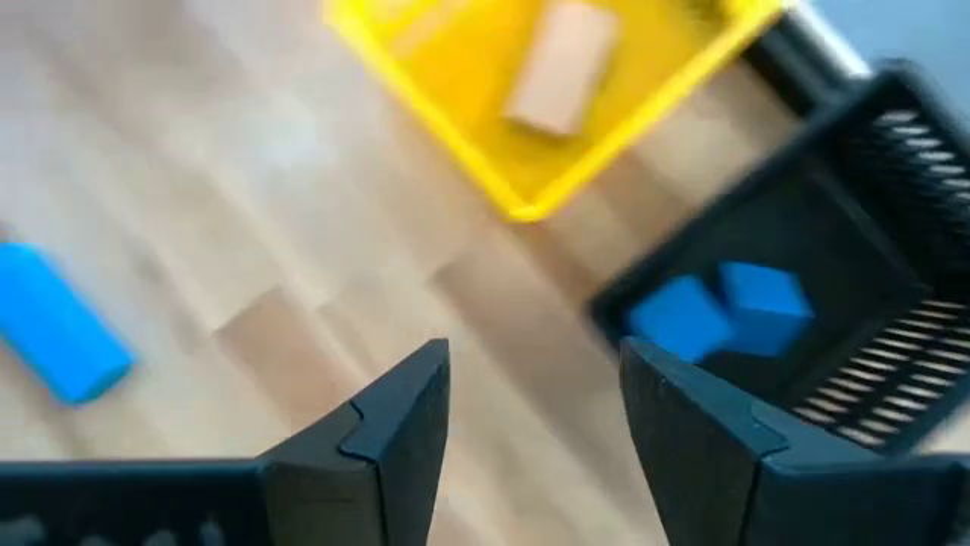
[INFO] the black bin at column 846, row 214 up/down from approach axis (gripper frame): 2 mm up
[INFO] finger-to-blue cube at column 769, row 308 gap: 143 mm
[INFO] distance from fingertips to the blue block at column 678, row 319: 107 mm
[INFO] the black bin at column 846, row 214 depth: 229 mm
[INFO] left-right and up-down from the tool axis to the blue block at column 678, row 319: 64 mm right, 29 mm down
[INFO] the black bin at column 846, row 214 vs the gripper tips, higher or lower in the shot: higher
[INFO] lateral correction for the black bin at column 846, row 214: right
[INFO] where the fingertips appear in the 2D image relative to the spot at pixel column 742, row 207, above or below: below
